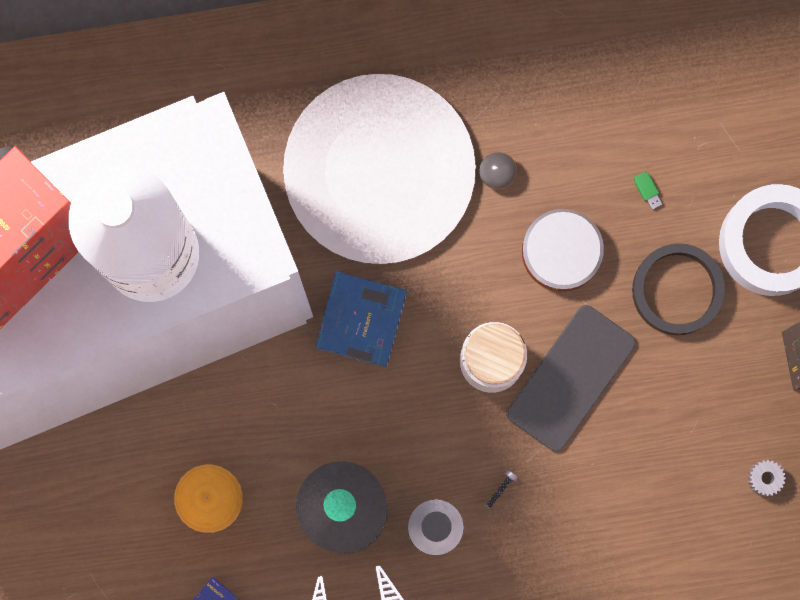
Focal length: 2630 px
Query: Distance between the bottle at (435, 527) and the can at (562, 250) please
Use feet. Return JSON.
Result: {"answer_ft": 1.1}
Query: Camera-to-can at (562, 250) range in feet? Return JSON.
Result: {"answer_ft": 9.1}
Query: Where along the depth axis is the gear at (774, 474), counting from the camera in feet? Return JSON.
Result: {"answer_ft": 9.0}
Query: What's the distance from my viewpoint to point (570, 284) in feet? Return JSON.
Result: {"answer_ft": 9.1}
